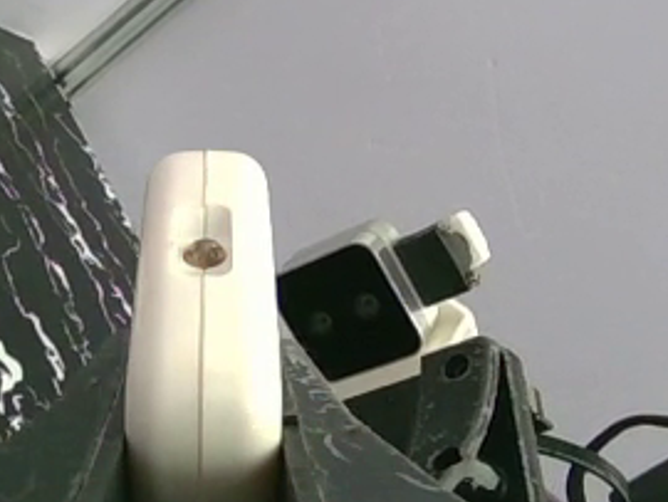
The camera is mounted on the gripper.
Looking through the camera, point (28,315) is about 63.9 centimetres away.
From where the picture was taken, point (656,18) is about 79.7 centimetres away.
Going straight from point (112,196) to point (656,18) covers 48.0 centimetres.
